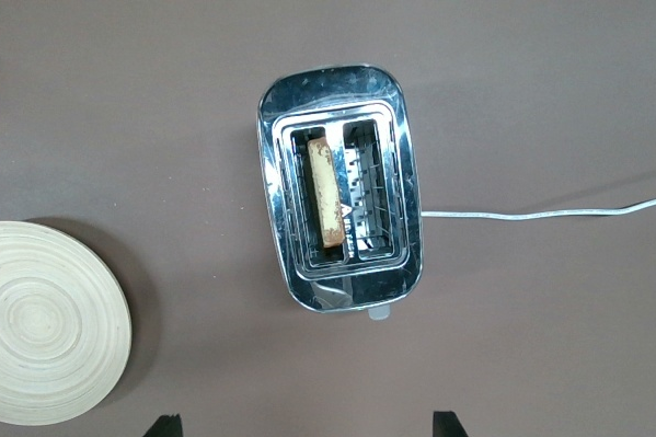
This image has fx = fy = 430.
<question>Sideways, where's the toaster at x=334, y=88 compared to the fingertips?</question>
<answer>12mm to the right</answer>
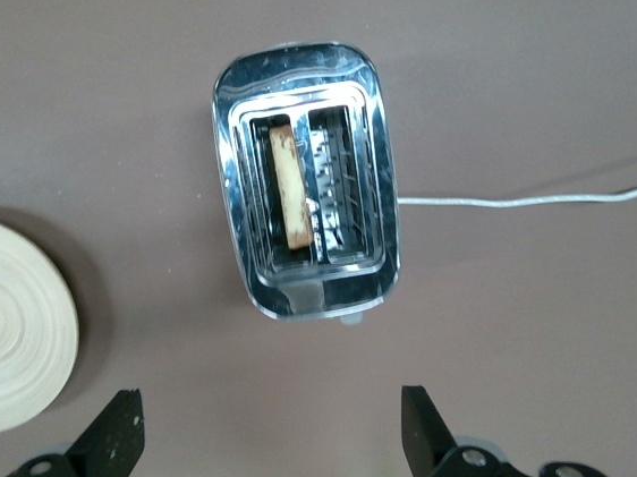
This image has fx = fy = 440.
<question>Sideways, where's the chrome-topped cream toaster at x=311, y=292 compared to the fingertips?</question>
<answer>22mm to the right</answer>
